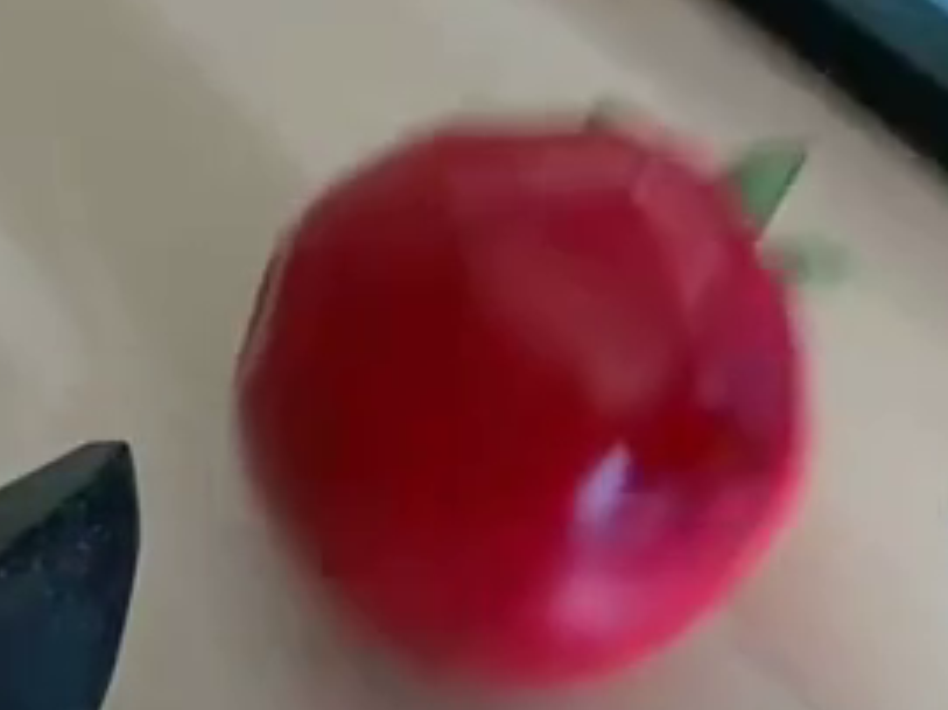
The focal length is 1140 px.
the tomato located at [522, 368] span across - 0.062 meters
